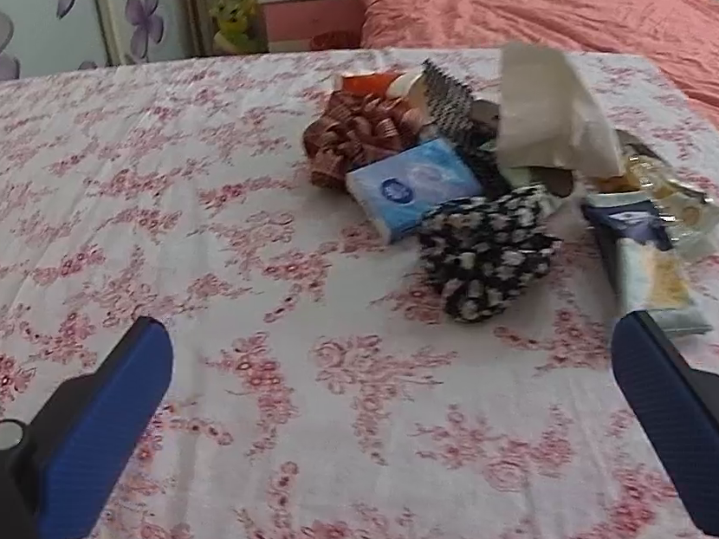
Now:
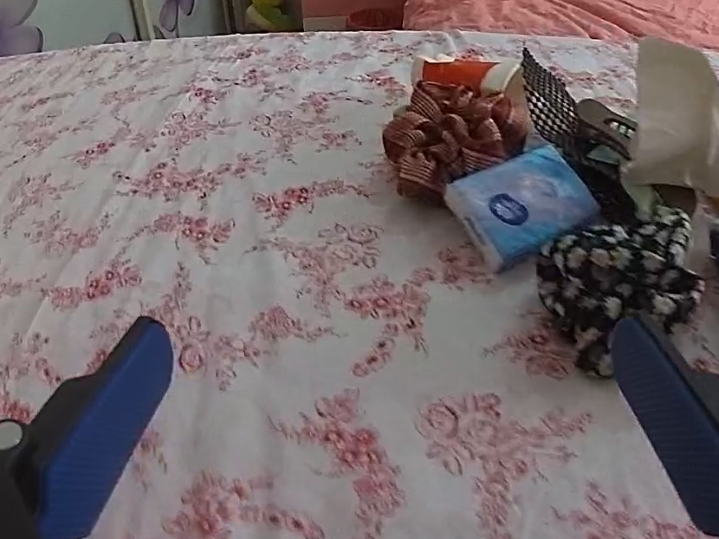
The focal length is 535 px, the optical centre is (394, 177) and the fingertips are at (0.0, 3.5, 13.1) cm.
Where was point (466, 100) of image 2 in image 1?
[372, 105]
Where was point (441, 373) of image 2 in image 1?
[334, 320]
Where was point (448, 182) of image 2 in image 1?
[349, 172]
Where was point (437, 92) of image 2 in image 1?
[350, 100]
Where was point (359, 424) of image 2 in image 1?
[265, 357]
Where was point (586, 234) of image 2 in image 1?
[448, 203]
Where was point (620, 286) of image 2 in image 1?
[478, 245]
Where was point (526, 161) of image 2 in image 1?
[416, 152]
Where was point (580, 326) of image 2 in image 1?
[446, 278]
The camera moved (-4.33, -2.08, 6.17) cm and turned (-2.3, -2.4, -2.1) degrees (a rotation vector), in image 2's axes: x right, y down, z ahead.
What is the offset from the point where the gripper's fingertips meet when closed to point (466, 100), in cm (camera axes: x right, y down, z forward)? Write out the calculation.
In image 1: (372, 105)
Lens distortion: small
Without the rotation = (372, 105) rotated by (2.3, 2.4, 2.1) degrees = (397, 83)
Shift in x = 397 − 466 = -69 px
Pixels from centre = 397 − 394 = 3 px
Depth = (focal length × move right − pixels from centre × move ahead) ÷ shift = (535 × (-4.33) − 3 × 6.17) ÷ (-69) = (-2316.55 − 18.51) ÷ (-69) = -2335.06 ÷ (-69) = 33.8 cm
Right of the camera = (x − centre x) × depth ÷ focal length = (466 − 394) × 33.8 ÷ 535 = 4.5 cm
Down from the camera = (y − centre y) × depth ÷ focal length = (100 − 177) × 33.8 ÷ 535 = -4.9 cm
Offset = (right, down, depth) − fingertips = (4.5, -4.9, 33.8) − (0.0, 3.5, 13.1) = (4.5, -8.4, 20.7) cm
Would closing now pinch that exact spot? no
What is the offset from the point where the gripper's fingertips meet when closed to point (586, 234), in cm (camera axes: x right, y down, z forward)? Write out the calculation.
In image 1: (448, 203)
Lens distortion: too large to triangulate
Depth ≈ 22.4 cm
Right of the camera ≈ 8.5 cm
Down from the camera ≈ 2.5 cm
Offset = (right, down, depth) − fingertips = (8.5, 2.5, 22.4) − (0.0, 3.5, 13.1) = (8.5, -1.0, 9.3) cm
Would closing now pinch that exact spot? no
